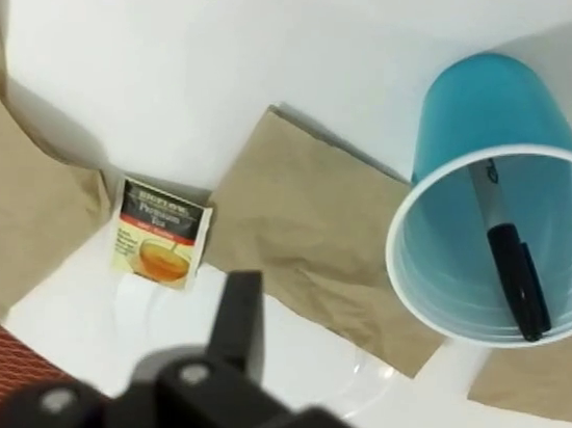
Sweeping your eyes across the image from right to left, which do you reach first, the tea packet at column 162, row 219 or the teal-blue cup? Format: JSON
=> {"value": "the teal-blue cup"}
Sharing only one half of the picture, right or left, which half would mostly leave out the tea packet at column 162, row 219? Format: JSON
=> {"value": "right"}
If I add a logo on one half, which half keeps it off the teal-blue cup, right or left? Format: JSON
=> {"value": "left"}
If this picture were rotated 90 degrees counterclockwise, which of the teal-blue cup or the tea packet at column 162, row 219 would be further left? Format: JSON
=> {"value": "the teal-blue cup"}
